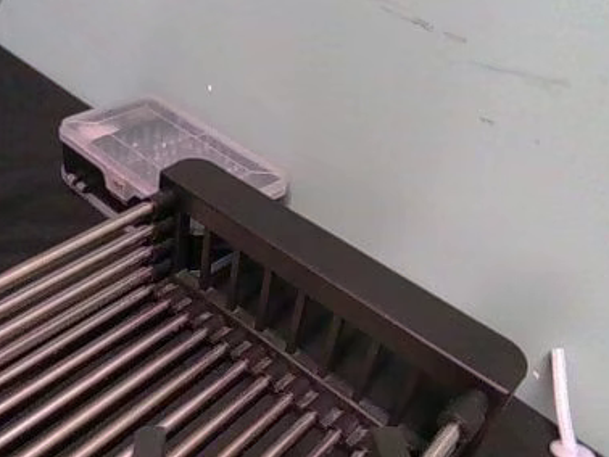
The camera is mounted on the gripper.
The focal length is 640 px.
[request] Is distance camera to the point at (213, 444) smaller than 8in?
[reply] no
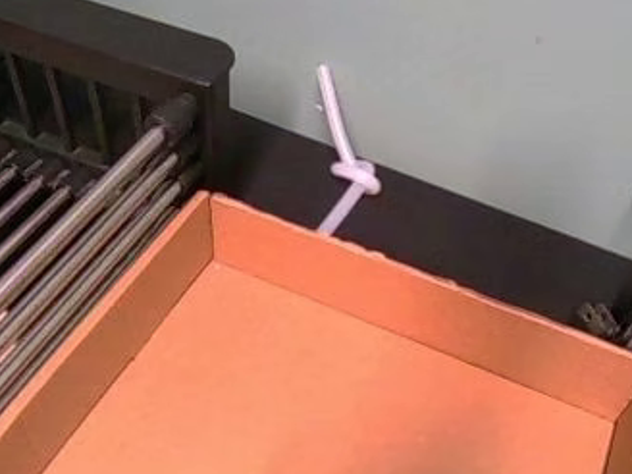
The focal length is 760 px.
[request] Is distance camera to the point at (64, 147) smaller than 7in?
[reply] no
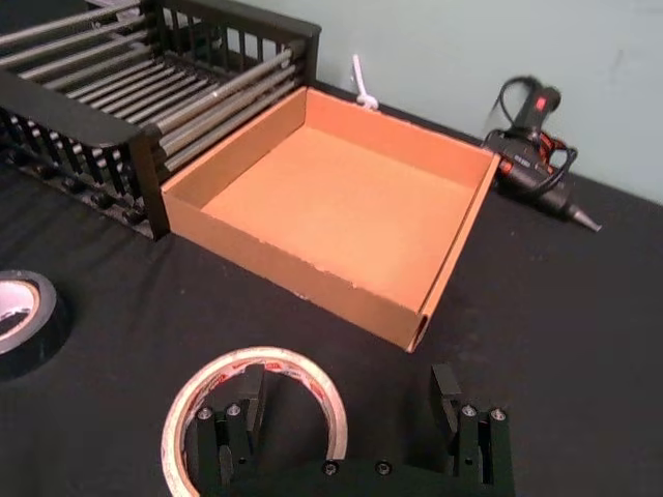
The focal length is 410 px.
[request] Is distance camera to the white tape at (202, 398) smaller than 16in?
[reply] yes
